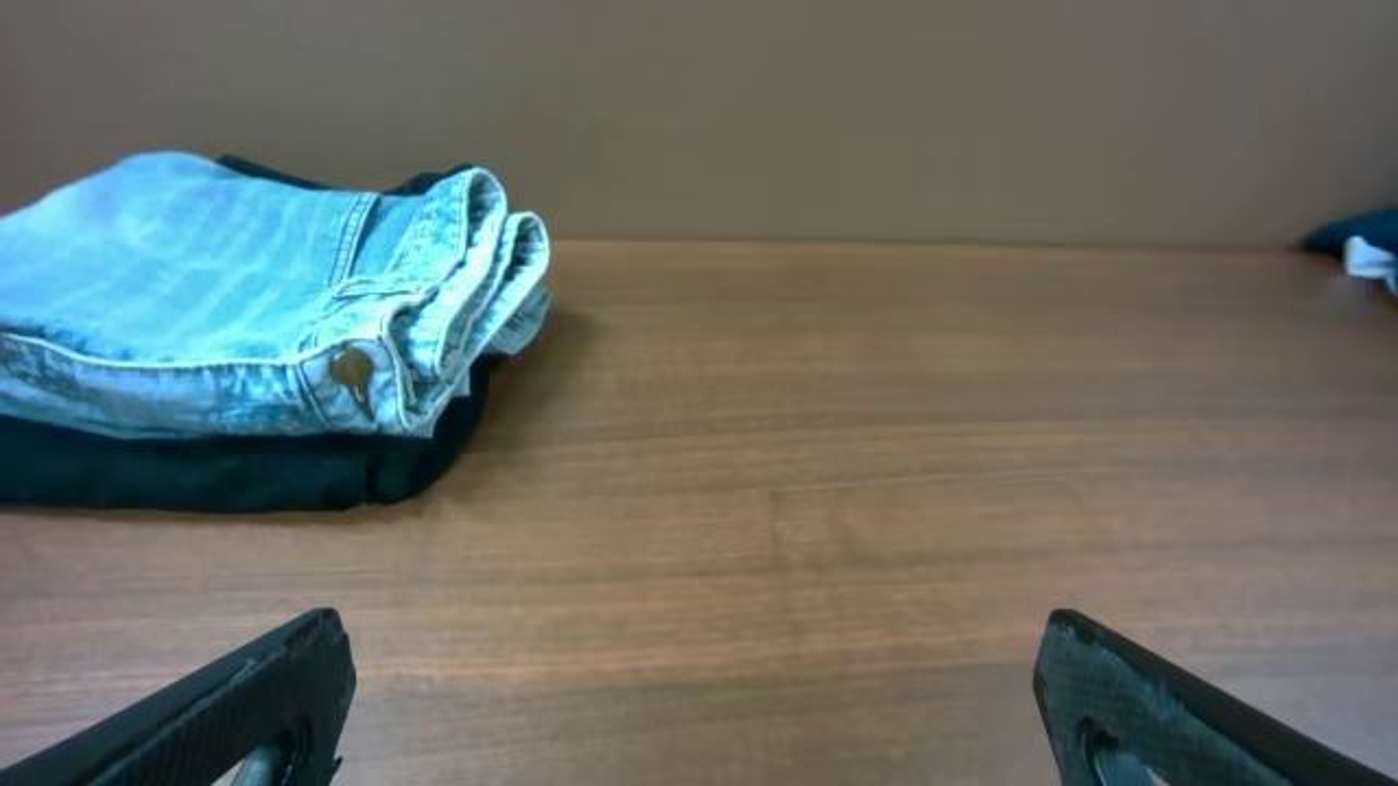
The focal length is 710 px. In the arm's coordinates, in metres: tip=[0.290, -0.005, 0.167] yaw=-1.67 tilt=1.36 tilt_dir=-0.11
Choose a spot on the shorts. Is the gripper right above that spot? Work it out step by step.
Shorts: pixel (219, 284)
Going straight down, the gripper lands: below the picture
Offset right in the picture ≈ -0.257 m
Offset up in the picture ≈ 0.286 m
Picture right, in the arm's axes = (cos(yaw), sin(yaw)) = (cos(-1.67), sin(-1.67)) = (-0.099, -0.995)
Picture up, in the arm's axes = (-sin(yaw), cos(yaw)) = (0.995, -0.099)
Move = offset right · picture right + offset up · picture up = -0.257 · (-0.099, -0.995) + 0.286 · (0.995, -0.099) = (0.310, 0.227) m
Goal = tip + move = (0.290, -0.005) + (0.310, 0.227) = (0.600, 0.222) m
Length of the move = √(0.310² + 0.227²) = 0.384 m
Lined up (within 0.02 m)? 0.384 ≥ 0.02, so no
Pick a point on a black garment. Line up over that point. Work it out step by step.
Black garment: pixel (197, 463)
Going straight down, the gripper lands: below the picture
Offset right in the picture ≈ -0.216 m
Offset up in the picture ≈ 0.174 m
Picture right, in the arm's axes = (cos(yaw), sin(yaw)) = (cos(-1.67), sin(-1.67)) = (-0.099, -0.995)
Picture up, in the arm's axes = (-sin(yaw), cos(yaw)) = (0.995, -0.099)
Move = offset right · picture right + offset up · picture up = -0.216 · (-0.099, -0.995) + 0.174 · (0.995, -0.099) = (0.195, 0.198) m
Goal = tip + move = (0.290, -0.005) + (0.195, 0.198) = (0.485, 0.193) m
Length of the move = √(0.195² + 0.198²) = 0.278 m
Lined up before the move (within 0.02 m)? 0.278 ≥ 0.02, so no
